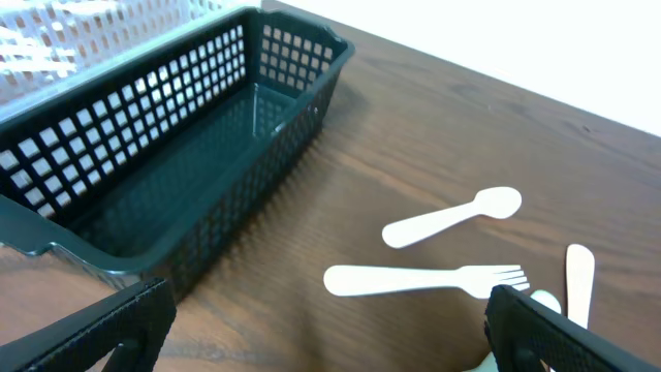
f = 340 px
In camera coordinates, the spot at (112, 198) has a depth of 25.7 centimetres.
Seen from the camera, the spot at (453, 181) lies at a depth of 34.9 centimetres.
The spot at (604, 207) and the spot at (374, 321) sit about 31.1 centimetres from each other.
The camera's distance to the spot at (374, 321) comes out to 23.2 centimetres.
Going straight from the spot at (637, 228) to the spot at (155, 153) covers 48.7 centimetres.
